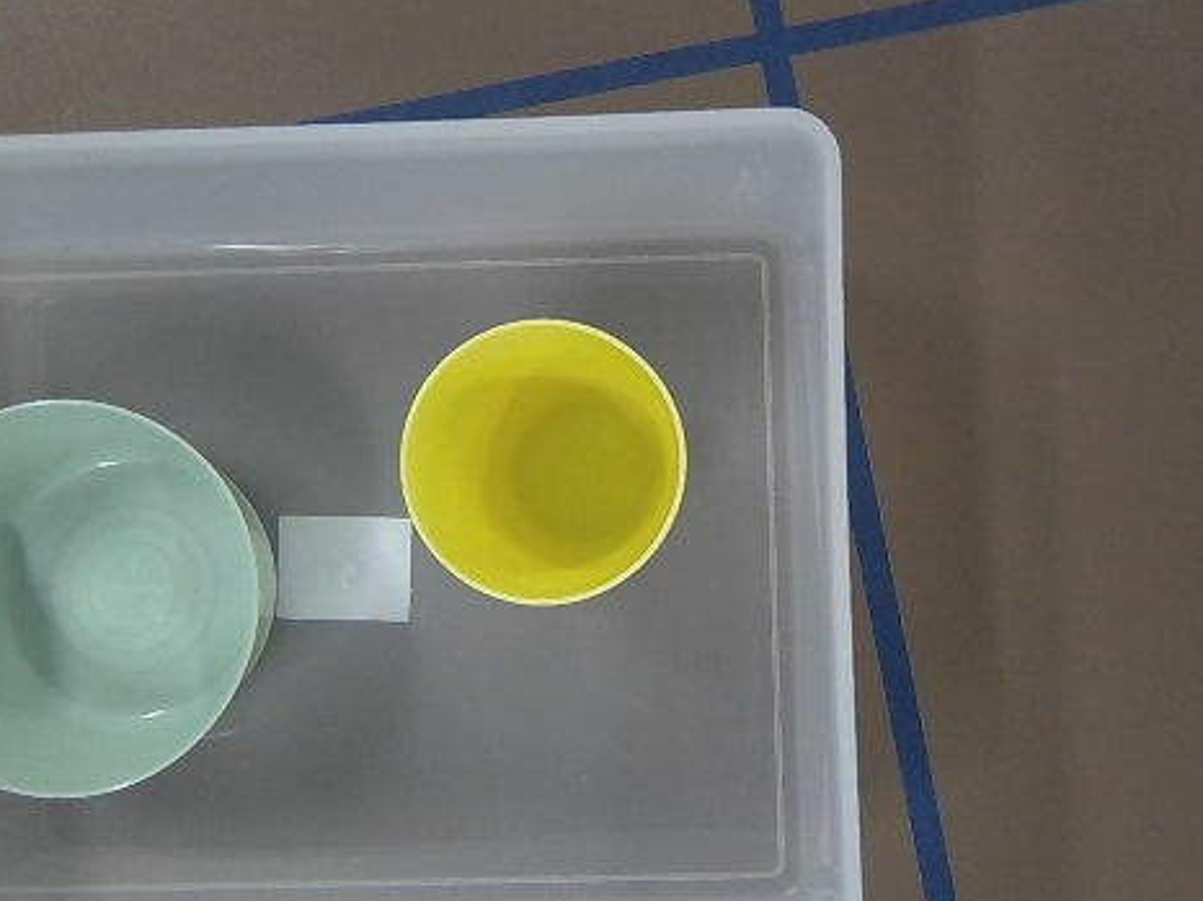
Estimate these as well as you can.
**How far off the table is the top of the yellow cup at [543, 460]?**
It reaches 7.3 cm.

